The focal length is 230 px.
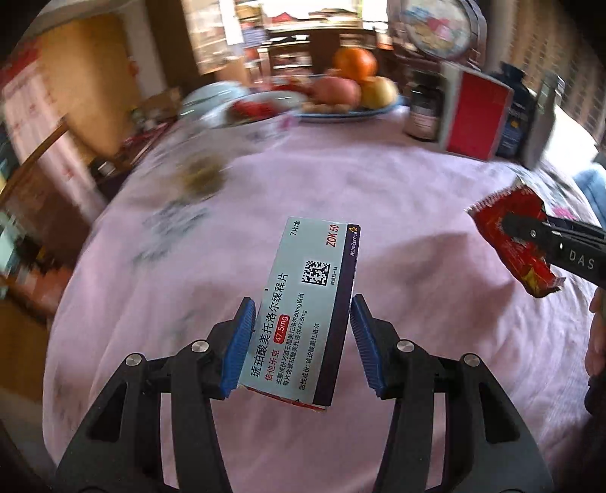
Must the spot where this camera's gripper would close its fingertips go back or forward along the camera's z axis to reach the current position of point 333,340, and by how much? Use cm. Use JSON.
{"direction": "back", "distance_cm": 3.7}

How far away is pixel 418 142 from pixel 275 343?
0.359 meters

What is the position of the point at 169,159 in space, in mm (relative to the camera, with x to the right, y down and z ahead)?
(-226, -141, 329)

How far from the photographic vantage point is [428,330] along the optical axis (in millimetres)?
151

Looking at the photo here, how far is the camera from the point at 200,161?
243 mm

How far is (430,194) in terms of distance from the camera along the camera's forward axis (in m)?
0.239

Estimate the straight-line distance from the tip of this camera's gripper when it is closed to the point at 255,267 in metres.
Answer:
0.082

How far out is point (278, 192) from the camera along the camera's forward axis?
10.13 inches

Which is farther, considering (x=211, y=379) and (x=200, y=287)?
(x=200, y=287)

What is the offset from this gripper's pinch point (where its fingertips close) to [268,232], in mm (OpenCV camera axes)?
(-33, -45, 92)

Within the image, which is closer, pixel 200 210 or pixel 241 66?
pixel 200 210

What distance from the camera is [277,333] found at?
0.323ft

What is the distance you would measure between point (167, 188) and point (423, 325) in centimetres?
34.3

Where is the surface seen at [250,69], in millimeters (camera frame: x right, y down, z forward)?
(-842, -2712, 2868)

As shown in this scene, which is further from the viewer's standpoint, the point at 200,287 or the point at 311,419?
the point at 200,287

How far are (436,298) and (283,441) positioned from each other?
15.8cm

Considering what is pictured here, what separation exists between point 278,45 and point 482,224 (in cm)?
369.9

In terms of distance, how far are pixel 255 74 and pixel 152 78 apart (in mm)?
1983

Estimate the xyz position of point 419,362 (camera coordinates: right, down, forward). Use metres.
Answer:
(0.037, 0.038, 0.061)

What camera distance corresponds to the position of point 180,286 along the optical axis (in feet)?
0.631

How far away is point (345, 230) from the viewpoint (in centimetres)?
12.4

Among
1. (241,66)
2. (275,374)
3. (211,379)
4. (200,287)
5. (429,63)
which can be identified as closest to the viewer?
(211,379)

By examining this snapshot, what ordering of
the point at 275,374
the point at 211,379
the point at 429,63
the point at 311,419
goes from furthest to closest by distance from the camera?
the point at 429,63
the point at 311,419
the point at 275,374
the point at 211,379

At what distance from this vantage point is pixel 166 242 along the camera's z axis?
22.6 cm

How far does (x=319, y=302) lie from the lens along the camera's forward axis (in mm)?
104

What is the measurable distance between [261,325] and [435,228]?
19.3 centimetres

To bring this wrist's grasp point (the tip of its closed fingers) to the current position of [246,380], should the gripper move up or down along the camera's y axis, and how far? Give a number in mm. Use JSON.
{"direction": "down", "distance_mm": 28}
